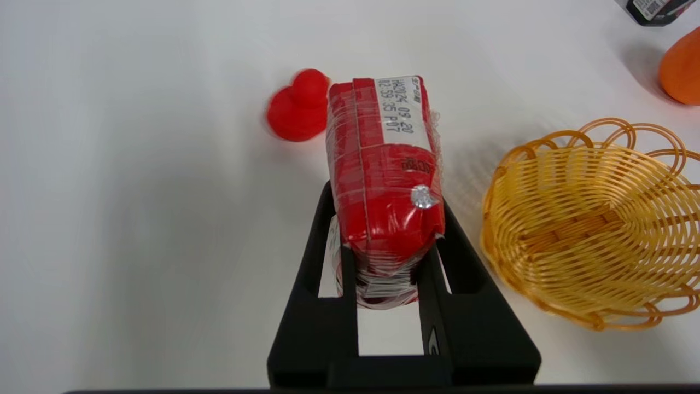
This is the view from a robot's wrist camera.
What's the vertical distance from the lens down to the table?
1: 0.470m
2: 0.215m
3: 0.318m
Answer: 2
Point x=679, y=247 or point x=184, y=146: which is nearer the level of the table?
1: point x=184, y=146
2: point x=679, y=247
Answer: 1
